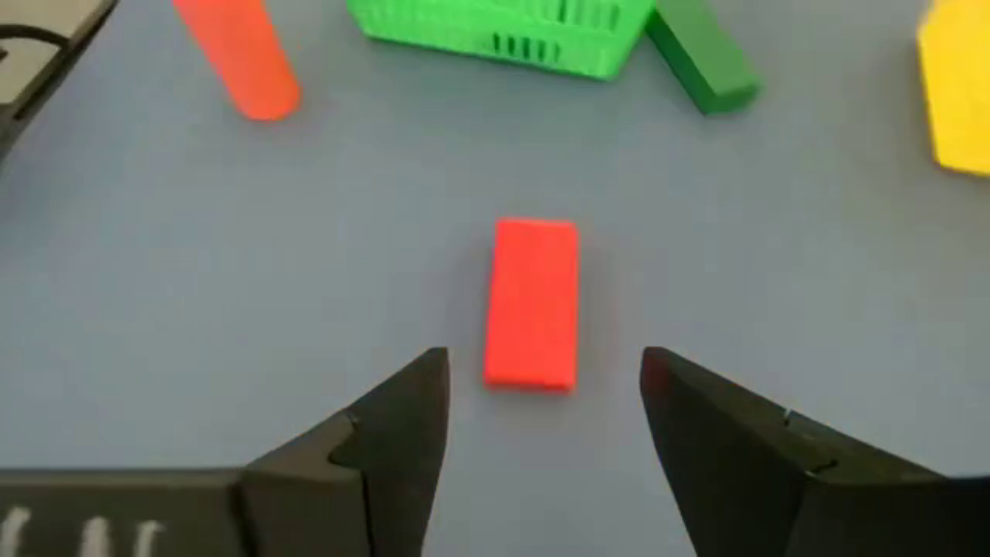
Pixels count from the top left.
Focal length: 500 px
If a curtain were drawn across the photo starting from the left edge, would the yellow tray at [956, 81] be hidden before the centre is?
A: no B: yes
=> A: no
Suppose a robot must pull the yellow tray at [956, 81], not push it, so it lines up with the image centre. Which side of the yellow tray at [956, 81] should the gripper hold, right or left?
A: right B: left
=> B: left
